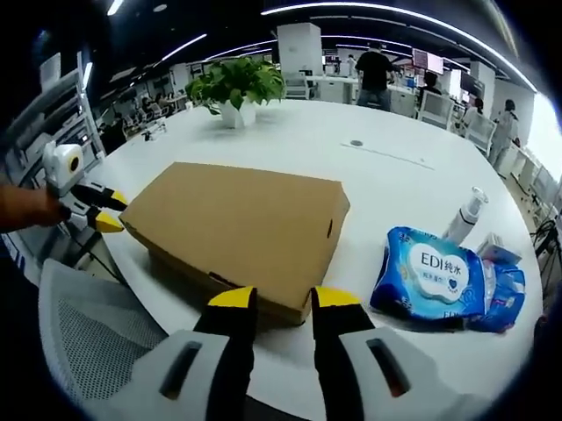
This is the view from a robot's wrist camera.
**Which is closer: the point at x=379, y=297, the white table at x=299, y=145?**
The point at x=379, y=297.

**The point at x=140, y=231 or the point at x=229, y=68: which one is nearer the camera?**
the point at x=140, y=231

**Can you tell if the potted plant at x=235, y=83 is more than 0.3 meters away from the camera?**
Yes.

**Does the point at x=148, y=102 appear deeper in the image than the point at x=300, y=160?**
Yes.

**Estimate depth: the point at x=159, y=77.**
The point at x=159, y=77 sits about 4.230 meters away.

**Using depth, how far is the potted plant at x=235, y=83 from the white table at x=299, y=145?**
My estimate is 0.328 meters.

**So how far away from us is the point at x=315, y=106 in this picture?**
The point at x=315, y=106 sits about 0.862 meters away.

